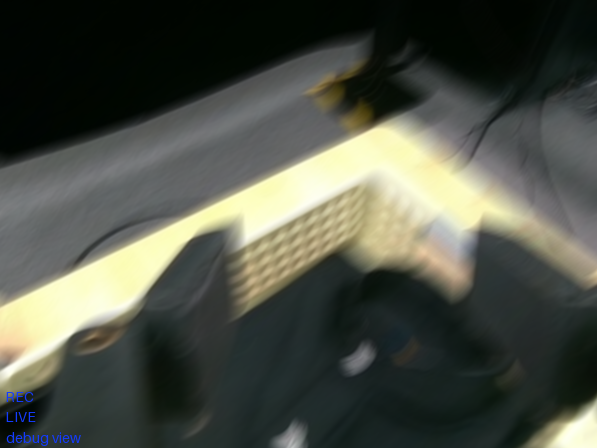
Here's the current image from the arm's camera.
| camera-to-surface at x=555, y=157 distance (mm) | 1401 |
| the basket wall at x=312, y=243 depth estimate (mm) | 333 |
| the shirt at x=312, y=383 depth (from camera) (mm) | 258 |
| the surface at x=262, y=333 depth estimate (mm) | 292 |
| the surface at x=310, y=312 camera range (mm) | 300 |
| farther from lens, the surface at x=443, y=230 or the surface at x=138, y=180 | surface at x=138, y=180 |
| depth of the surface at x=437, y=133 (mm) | 1506 |
